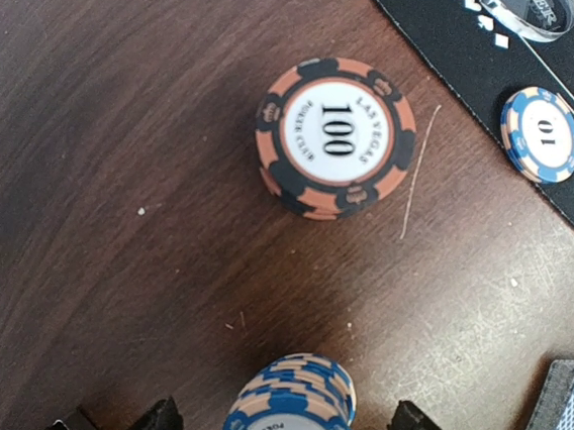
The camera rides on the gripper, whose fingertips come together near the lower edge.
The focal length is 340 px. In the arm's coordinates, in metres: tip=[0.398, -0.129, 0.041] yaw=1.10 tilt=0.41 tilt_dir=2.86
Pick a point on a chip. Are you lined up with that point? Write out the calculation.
Chip: at (542, 139)
Going straight down, the gripper lands at: (284, 420)
Gap right in the image ≈ 0.100 m
Gap up in the image ≈ 0.095 m
Image right, in the arm's axes = (cos(yaw), sin(yaw)) = (cos(1.10), sin(1.10)) = (0.454, 0.891)
Image up, in the arm's axes = (-sin(yaw), cos(yaw)) = (-0.891, 0.454)
Move = gap right · image right + gap up · image up = 0.100 · (0.454, 0.891) + 0.095 · (-0.891, 0.454) = (-0.039, 0.132) m
New position = tip + move = (0.398, -0.129) + (-0.039, 0.132) = (0.359, 0.003) m
Length of the move = √((-0.039)² + 0.132²) = 0.138 m
Lined up (within 0.02 m)? 0.138 ≥ 0.02, so no
